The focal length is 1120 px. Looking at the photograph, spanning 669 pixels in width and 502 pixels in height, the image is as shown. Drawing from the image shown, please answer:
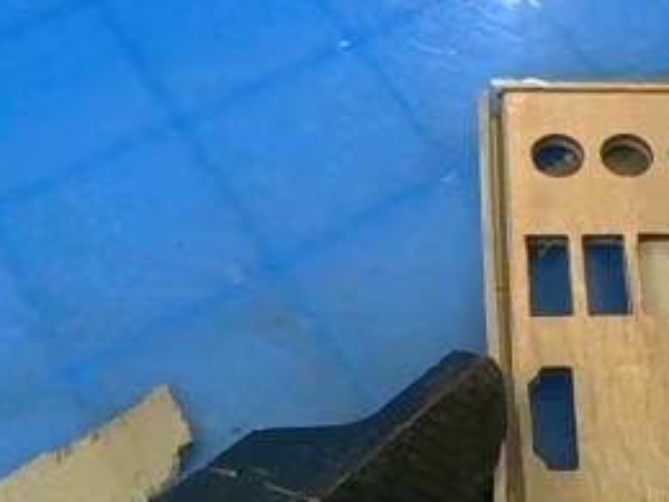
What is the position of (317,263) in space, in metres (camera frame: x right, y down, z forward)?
(-0.002, 0.003, 0.205)

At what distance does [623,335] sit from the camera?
0.596 ft

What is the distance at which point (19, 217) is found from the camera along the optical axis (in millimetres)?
219

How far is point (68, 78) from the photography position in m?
0.236

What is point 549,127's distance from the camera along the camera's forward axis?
20.6 centimetres

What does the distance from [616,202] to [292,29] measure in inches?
3.09

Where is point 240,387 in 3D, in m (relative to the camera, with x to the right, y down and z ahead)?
(-0.015, 0.023, 0.194)

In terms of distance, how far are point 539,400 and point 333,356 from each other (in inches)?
1.44

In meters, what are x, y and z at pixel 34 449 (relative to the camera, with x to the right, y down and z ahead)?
(-0.047, 0.032, 0.193)

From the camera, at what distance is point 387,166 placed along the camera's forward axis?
0.215m

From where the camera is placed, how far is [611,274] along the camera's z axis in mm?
191

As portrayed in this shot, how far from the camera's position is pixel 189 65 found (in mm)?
234

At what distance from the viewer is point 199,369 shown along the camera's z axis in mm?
197

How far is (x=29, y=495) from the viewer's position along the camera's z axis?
0.620ft
